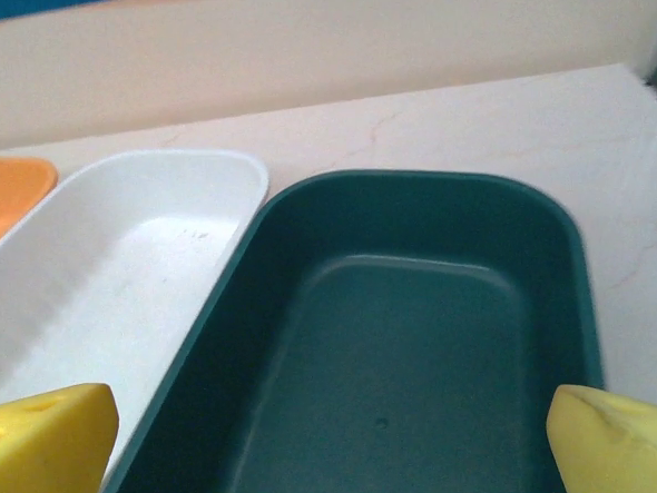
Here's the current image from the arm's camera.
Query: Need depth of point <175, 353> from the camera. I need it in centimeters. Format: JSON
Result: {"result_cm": 19.0}
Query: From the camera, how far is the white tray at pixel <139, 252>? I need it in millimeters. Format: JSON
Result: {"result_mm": 338}
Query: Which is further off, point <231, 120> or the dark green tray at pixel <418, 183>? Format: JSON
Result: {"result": "point <231, 120>"}
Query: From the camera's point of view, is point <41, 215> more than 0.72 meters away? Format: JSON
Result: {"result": false}
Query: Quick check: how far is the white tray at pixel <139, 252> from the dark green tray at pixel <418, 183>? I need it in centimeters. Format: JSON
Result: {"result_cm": 22.0}
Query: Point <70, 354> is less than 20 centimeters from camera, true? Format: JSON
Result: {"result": false}
